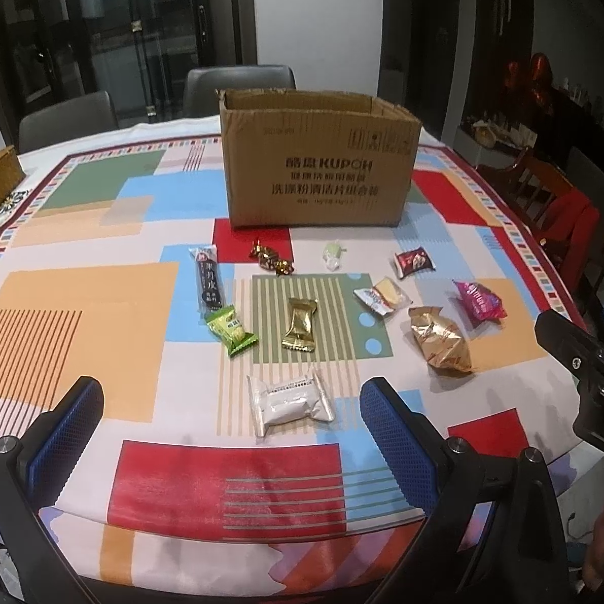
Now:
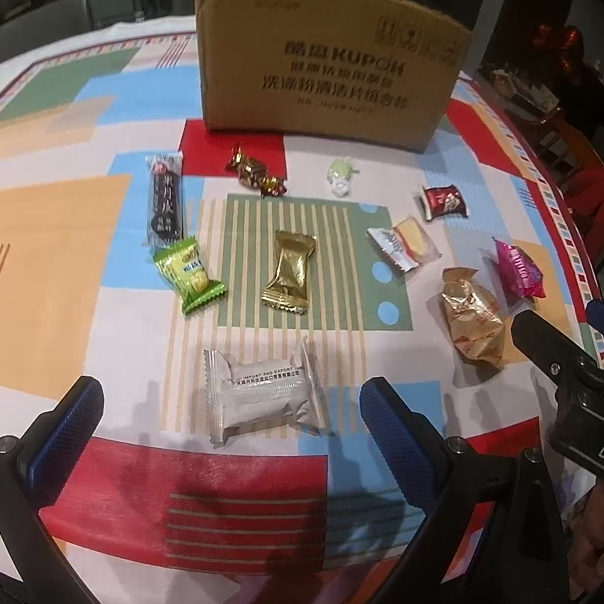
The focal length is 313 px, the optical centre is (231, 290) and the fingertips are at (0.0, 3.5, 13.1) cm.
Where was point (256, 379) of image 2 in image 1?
[283, 388]
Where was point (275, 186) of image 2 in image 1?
[285, 267]
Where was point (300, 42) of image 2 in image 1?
[296, 157]
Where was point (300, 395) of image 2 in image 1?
[314, 396]
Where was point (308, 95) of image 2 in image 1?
[304, 196]
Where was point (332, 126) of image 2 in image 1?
[324, 216]
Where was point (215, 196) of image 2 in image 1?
[243, 276]
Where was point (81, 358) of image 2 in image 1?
[153, 391]
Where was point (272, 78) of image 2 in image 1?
[278, 186]
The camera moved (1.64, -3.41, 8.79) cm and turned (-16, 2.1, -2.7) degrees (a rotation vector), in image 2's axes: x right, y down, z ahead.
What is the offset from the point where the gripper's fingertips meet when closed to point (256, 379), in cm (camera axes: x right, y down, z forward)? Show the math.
Same point in image 1: (283, 388)
Lens distortion: small
Corrected for the turn = (283, 388) rotated by (16, -2.1, 2.7) degrees = (267, 299)
Shift in y = 299 - 379 = -80 px
Pixels from centre = 299 - 290 = 9 px
Depth = (focal length × move down - pixels from centre × move ahead) / shift = (313 × (-3.41) - 9 × 8.79) / (-80) = (-1067.33 - 79.11) / (-80) = -1146.44 / (-80) = 14.3 cm
Right of the camera = (x - centre x) × depth / focal length = (256 - 231) × 14.3 / 313 = 1.1 cm
Down from the camera = (y - centre y) × depth / focal length = (379 - 290) × 14.3 / 313 = 4.1 cm
From the fingertips = (right, down, depth) - fingertips = (1.1, 4.1, 14.3) - (0.0, 3.5, 13.1) = (1.1, 0.6, 1.2) cm
Between the fingers? maybe
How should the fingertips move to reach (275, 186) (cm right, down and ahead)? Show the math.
Same point in image 1: (285, 267)
Lens distortion: small
Corrected for the turn = (285, 267) rotated by (16, -2.1, 2.7) degrees = (279, 178)
Shift in y = 178 - 186 = -8 px, too small to triangulate
Estimated depth ≈ 22.9 cm
Right of the camera ≈ 3.3 cm
Down from the camera ≈ -8.0 cm
From the fingertips = (right, down, depth) - fingertips = (3.3, -8.0, 22.9) - (0.0, 3.5, 13.1) = (3.3, -11.5, 9.8) cm
Between the fingers? no
